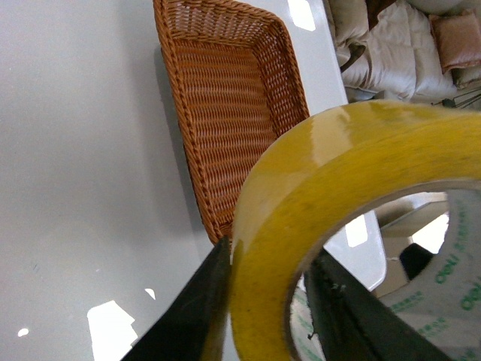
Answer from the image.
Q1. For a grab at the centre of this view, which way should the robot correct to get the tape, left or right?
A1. right

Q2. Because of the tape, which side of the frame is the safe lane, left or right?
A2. left

